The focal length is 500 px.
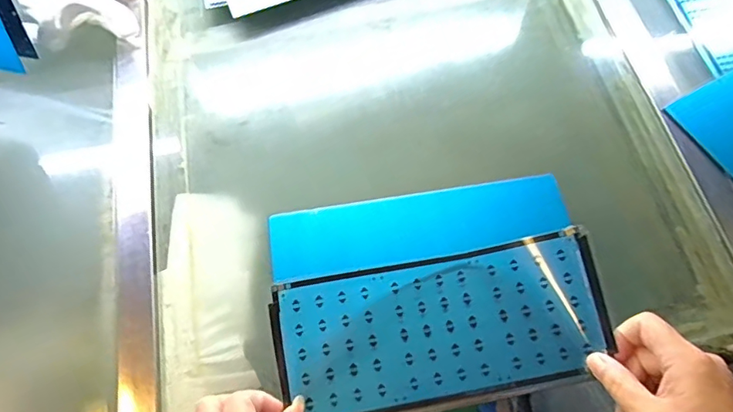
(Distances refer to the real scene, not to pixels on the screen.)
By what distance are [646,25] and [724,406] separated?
15.27 inches

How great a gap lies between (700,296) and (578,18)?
0.29 meters

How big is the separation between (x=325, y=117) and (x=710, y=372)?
349 mm

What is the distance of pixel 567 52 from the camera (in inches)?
19.67

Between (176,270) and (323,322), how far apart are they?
13.8cm

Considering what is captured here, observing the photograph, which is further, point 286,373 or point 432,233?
point 432,233

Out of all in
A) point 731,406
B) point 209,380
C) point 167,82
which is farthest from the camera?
point 167,82

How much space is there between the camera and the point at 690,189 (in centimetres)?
43.4

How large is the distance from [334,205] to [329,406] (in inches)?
6.39

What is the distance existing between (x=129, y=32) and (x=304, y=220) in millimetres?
273

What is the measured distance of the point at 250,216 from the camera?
0.44 metres

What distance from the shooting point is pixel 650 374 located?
1.178ft

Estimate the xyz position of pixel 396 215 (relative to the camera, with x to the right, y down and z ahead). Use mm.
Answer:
(26, 8, 429)

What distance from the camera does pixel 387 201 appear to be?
1.410 feet

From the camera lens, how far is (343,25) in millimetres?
523

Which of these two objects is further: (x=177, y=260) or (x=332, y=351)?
(x=177, y=260)

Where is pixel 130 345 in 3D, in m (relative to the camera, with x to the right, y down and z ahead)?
(-0.188, 0.111, 0.396)

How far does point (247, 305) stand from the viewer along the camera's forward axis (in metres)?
0.41

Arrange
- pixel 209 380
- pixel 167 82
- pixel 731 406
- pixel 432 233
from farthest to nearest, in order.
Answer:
pixel 167 82
pixel 432 233
pixel 209 380
pixel 731 406

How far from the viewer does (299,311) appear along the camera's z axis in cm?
37.7

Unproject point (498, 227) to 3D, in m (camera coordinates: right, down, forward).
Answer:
(0.109, 0.018, 0.412)

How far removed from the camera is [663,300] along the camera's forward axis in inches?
15.79

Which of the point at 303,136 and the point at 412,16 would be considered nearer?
the point at 303,136
